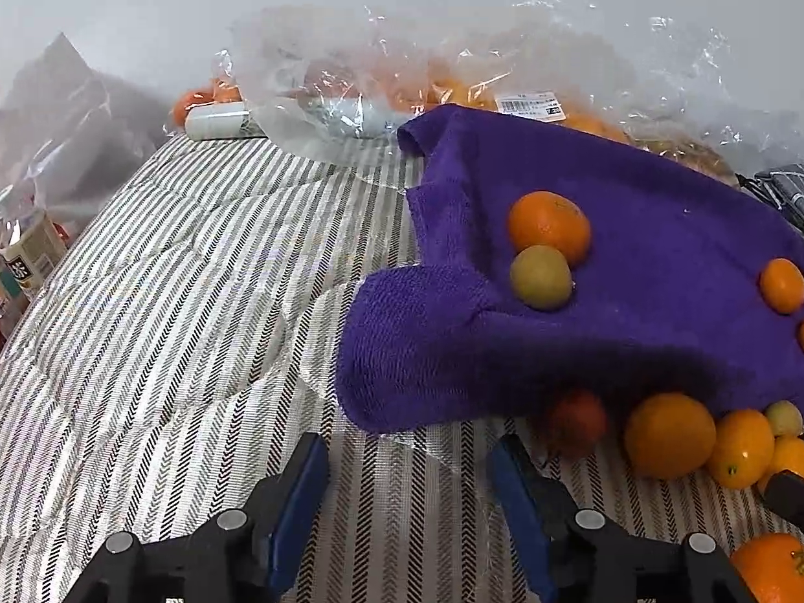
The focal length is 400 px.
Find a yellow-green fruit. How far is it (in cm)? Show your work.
Location: (540, 276)
Edges: (540, 245), (540, 310)
Size in the image = 310 − 245 = 65 px
Actual size ≈ 2.7 cm
Depth = focal length × actual size ÷ size in the image = 400 × 2.7 ÷ 65 = 16.6 cm
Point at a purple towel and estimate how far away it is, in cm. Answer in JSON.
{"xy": [667, 308], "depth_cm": 17.8}
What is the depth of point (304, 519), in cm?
9.1
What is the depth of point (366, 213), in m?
0.210
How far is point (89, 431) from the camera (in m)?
0.116
